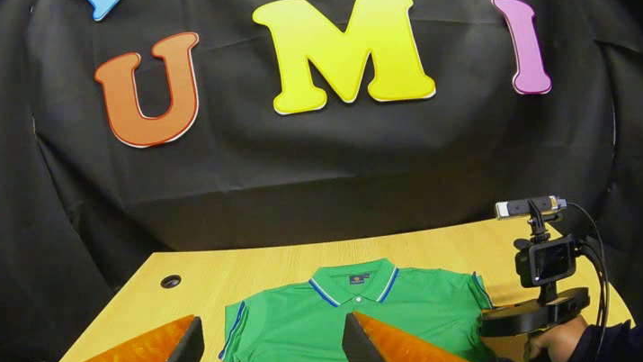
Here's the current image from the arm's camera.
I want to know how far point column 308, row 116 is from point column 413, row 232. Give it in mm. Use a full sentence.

distance from point column 308, row 116 to point column 413, row 232 is roughly 391 mm

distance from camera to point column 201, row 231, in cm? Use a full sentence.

Point column 201, row 231 is at a depth of 66.9 cm.

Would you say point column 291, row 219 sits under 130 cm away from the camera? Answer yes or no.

yes

